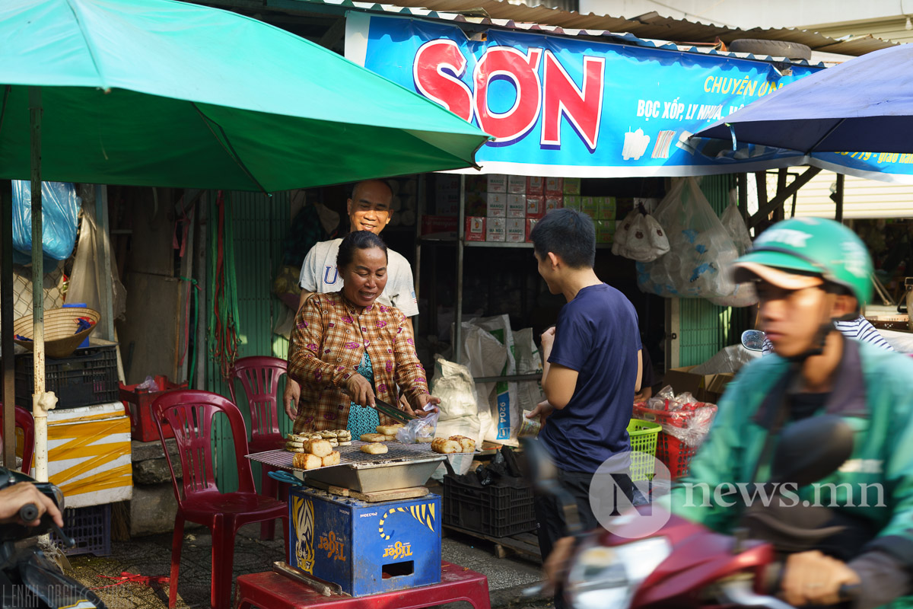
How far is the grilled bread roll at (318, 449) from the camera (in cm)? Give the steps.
Opposite edges: (303, 446), (332, 449)
Actual span ~ 12.3 cm
Apparent span = sqrt((332 - 303)**2 + (449 - 446)**2) = 29 px
Focal length ~ 830 px
Depth = focal length * actual span / apparent span = 830 * 12.3 / 29 = 352.0 cm
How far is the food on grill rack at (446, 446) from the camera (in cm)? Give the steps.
Opposite edges: (431, 443), (462, 449)
Actual span ~ 13.7 cm
Apparent span = sqrt((462 - 431)**2 + (449 - 443)**2) = 32 px
Depth = focal length * actual span / apparent span = 830 * 13.7 / 32 = 355.3 cm
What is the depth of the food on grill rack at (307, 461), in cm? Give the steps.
Opposite edges: (292, 459), (322, 464)
Actual span ~ 12.5 cm
Apparent span = sqrt((322 - 292)**2 + (464 - 459)**2) = 30 px
Depth = focal length * actual span / apparent span = 830 * 12.5 / 30 = 345.8 cm
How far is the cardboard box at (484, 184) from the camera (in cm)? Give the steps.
Opposite edges: (465, 182), (507, 183)
Actual span ~ 33.7 cm
Apparent span = sqrt((507 - 465)**2 + (183 - 182)**2) = 42 px
Depth = focal length * actual span / apparent span = 830 * 33.7 / 42 = 666.0 cm
